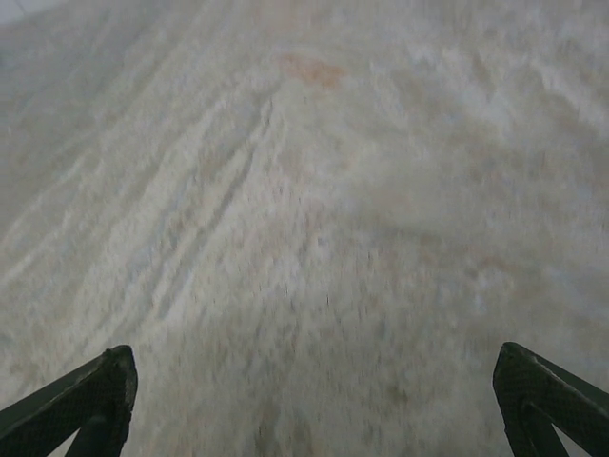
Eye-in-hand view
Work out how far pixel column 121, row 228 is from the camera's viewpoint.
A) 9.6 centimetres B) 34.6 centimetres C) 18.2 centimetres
C
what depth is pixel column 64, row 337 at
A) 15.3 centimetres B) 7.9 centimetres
A
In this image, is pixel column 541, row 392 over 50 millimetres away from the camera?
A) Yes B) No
A
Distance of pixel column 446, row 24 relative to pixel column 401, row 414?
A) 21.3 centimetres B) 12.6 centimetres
A
